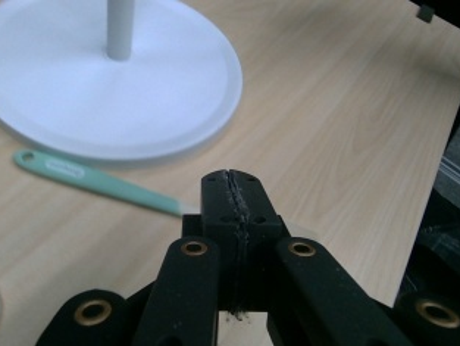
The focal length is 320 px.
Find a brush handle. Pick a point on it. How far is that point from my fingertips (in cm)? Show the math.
Where the fingertips would meet: pixel (227, 198), depth ~ 11.4 cm
Brush handle: pixel (75, 174), depth ~ 19.8 cm
Ahead = object depth - fingertip depth = 19.8 - 11.4 = 8.4 cm
Right of the fingertips ~ -8.7 cm
Down from the fingertips ~ -0.9 cm
Straight-line distance = sqrt(ahead**2 + right**2 + down**2) = sqrt(8.4**2 + (-8.7)**2 + (-0.9)**2) = 12.1 cm
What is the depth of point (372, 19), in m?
0.410
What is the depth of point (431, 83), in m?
0.362
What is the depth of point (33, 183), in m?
0.196
